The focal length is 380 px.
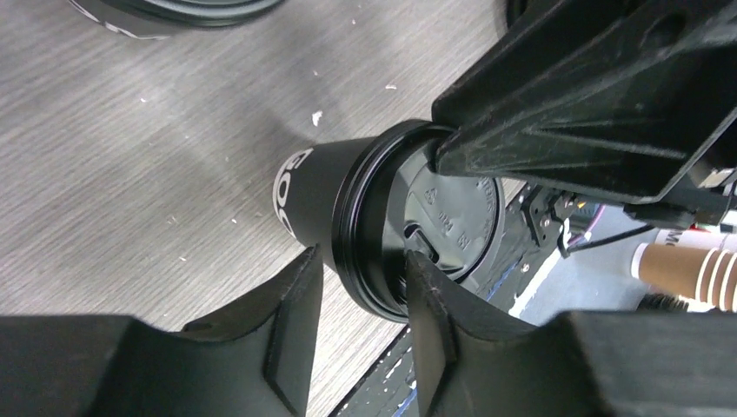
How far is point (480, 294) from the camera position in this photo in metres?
0.386

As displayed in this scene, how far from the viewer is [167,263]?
204 mm

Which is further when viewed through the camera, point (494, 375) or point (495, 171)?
point (495, 171)

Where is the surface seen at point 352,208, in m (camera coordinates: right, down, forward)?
(-0.006, -0.001, 0.143)

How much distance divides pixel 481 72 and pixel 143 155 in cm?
16.6

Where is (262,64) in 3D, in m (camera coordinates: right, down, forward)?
(-0.061, -0.084, 0.216)

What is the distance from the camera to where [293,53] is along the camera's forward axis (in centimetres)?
22.5

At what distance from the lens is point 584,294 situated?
0.538m

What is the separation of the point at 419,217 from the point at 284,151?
0.386 ft

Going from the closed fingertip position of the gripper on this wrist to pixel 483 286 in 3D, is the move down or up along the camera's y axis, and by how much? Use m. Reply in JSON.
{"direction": "down", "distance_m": 0.060}

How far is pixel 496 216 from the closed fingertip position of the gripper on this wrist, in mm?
72

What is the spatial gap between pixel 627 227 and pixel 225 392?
681mm

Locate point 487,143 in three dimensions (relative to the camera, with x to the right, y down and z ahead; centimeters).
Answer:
(4.2, -2.4, 13.3)

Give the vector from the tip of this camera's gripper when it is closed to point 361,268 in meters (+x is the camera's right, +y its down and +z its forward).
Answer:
(0.000, 0.004, -0.005)

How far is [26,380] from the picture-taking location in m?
0.031

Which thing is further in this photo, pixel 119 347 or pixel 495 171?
pixel 495 171

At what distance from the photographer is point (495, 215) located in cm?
17.9

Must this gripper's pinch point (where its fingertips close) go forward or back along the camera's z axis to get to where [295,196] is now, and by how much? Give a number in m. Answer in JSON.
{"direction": "forward", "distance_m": 0.045}

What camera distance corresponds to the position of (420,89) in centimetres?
29.0

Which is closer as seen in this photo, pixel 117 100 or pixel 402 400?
pixel 117 100

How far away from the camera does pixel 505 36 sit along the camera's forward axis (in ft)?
0.458

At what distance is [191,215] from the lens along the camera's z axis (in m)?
0.208

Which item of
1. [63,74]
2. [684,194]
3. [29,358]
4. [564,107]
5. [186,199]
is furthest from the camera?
[684,194]

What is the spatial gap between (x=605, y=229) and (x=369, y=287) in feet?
1.711

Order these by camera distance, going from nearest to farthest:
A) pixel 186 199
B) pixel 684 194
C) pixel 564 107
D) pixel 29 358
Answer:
pixel 29 358 → pixel 564 107 → pixel 186 199 → pixel 684 194

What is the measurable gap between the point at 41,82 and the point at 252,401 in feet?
0.592

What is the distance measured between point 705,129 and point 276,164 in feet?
0.650
